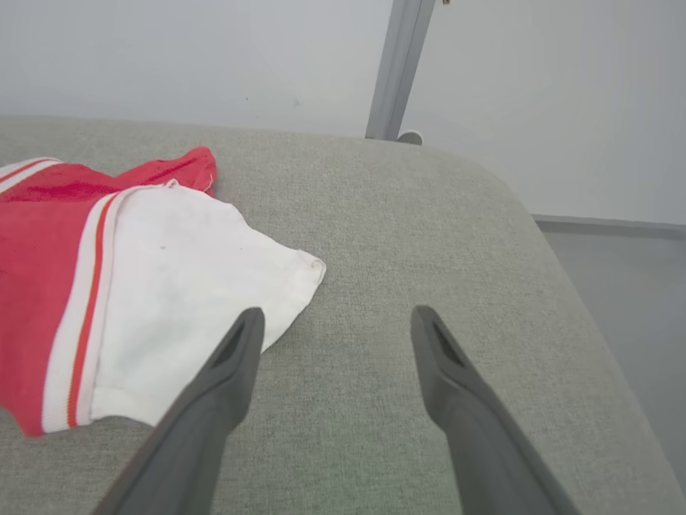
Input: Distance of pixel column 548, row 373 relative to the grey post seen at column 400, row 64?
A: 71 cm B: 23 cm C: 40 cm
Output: C
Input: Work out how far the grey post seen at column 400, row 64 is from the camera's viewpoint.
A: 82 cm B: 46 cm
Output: B
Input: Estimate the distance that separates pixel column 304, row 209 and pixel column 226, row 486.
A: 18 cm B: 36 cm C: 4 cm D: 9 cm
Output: A
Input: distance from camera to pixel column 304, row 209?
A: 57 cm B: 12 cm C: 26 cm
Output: C
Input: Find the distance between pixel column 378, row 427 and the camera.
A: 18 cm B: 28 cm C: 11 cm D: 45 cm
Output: A
